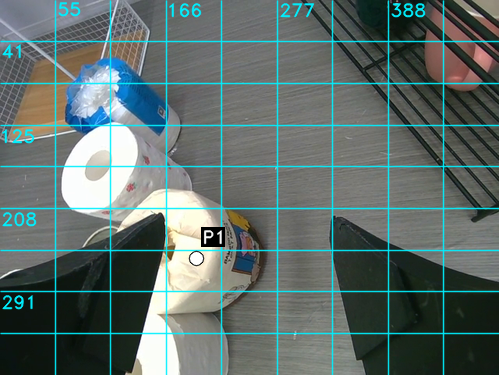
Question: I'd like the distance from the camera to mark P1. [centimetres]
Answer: 25.9 cm.

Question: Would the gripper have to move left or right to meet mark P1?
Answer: Left.

